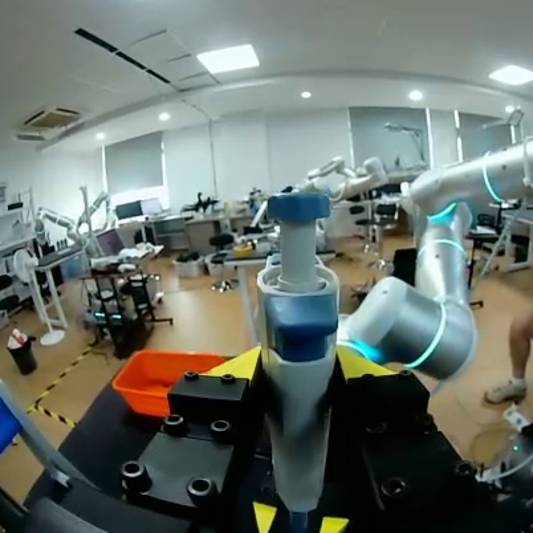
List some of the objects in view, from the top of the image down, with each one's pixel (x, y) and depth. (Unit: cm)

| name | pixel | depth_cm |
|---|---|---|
| computer monitor | [150, 207] | 494.3 |
| computer monitor | [123, 211] | 493.2 |
| black office chair | [385, 218] | 365.9 |
| black office chair | [363, 223] | 416.9 |
| black office chair | [220, 243] | 340.3 |
| computer monitor | [110, 243] | 197.6 |
| white table | [241, 265] | 175.5 |
| orange plastic bin | [145, 382] | 57.8 |

